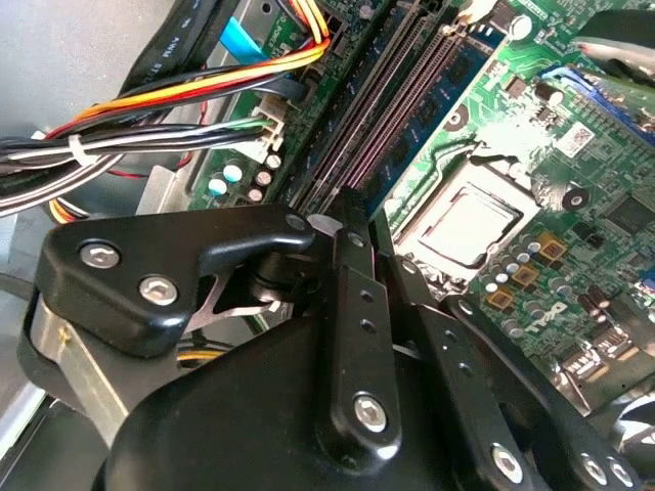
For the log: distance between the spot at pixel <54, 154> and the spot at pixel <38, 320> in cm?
6.1 centimeters
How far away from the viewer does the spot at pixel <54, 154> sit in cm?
11.5 centimeters
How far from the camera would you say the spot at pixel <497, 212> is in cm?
18.7 centimeters
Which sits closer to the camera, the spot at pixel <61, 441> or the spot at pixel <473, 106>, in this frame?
the spot at pixel <473, 106>
